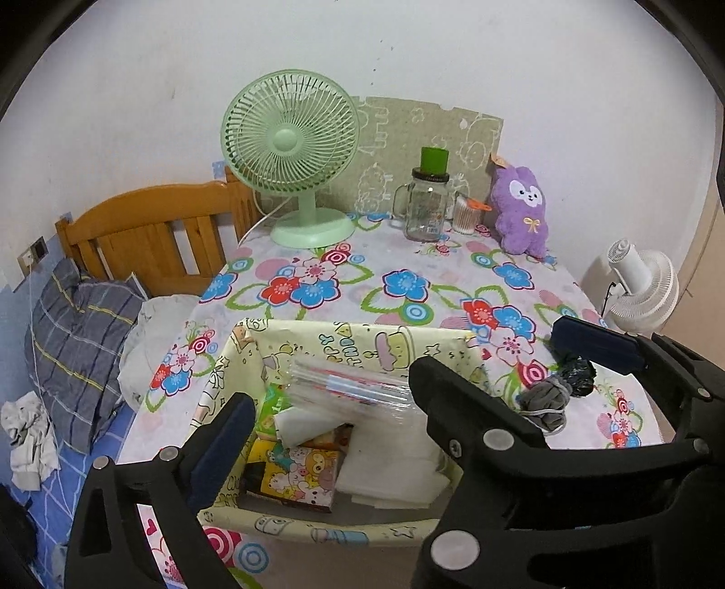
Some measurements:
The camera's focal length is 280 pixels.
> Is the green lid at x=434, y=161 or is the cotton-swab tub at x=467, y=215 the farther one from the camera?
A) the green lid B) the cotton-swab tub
B
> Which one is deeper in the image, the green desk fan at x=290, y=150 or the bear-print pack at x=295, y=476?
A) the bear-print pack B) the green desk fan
B
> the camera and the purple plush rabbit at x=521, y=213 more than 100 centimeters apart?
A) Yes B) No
B
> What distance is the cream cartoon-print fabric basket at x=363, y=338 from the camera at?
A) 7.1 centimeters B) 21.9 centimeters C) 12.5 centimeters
B
